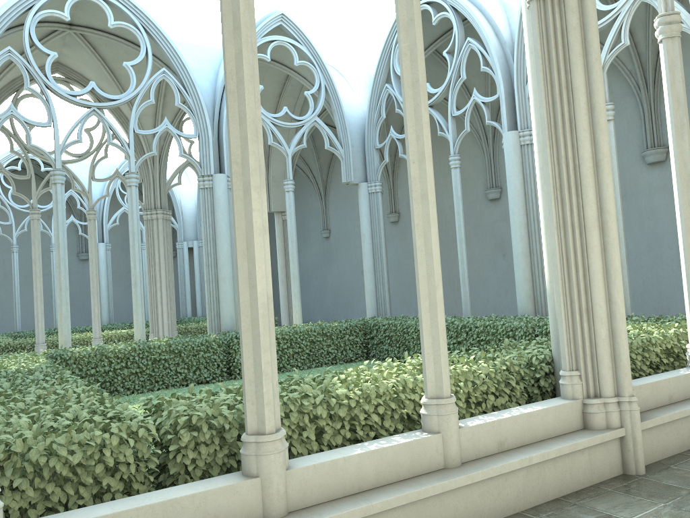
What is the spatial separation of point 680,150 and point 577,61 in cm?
182

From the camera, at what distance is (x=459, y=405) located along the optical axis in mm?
4484

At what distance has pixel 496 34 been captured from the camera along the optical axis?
35.7ft

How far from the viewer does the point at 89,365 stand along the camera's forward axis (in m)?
9.64

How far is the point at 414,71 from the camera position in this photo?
4.08 m

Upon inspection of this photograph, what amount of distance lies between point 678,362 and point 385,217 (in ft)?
49.5

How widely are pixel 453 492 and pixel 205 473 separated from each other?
1516 mm

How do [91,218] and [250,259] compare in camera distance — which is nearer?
[250,259]

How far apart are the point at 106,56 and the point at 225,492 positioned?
13552 millimetres

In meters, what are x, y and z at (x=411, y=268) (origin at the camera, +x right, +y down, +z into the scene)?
(2.19, 0.32, 19.72)

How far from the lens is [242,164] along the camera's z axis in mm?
3363

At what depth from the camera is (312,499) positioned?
11.1 feet

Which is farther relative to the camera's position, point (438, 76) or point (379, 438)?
point (438, 76)

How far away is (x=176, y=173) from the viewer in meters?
16.5

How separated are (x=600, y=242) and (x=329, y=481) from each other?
2843 mm

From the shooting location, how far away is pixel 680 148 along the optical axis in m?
5.84

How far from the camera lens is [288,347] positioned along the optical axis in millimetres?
11673

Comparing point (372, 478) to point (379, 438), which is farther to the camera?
point (379, 438)

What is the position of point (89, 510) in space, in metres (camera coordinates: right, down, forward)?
(-1.23, 1.21, 2.88)

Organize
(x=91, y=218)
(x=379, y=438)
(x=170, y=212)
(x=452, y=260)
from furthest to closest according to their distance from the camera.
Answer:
(x=452, y=260)
(x=170, y=212)
(x=91, y=218)
(x=379, y=438)

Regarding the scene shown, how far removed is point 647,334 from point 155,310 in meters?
12.7

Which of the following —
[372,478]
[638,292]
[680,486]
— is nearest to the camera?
[372,478]

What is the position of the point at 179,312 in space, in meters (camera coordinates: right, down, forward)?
(-7.99, 2.59, 28.86)
